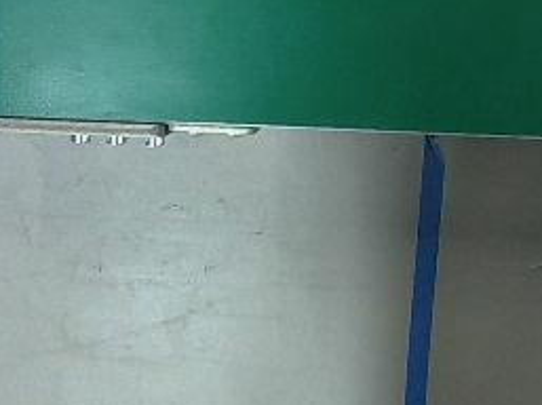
Operator: What's the depth of point [302, 290] in this frame? Use a full sentence.
Robot: In this image, the depth of point [302, 290] is roughly 45.6 centimeters.
Operator: depth of point [458, 302]
Use a full sentence.
Robot: Along the camera's viewing axis, point [458, 302] is 45.1 centimeters out.
Operator: How far into the scene is point [95, 108], counting from the camera? Use a full sentence.
Robot: From where the picture was taken, point [95, 108] is about 37.5 centimeters away.
Operator: distance from camera to point [49, 85]? Use a full sentence.
Robot: From the lens, point [49, 85] is about 37.5 centimeters away.
Operator: Is it point [519, 79] or point [81, 287] that's farther from the camera? Use a full sentence.
Robot: Given point [519, 79] and point [81, 287], the farther one from the lens is point [81, 287].
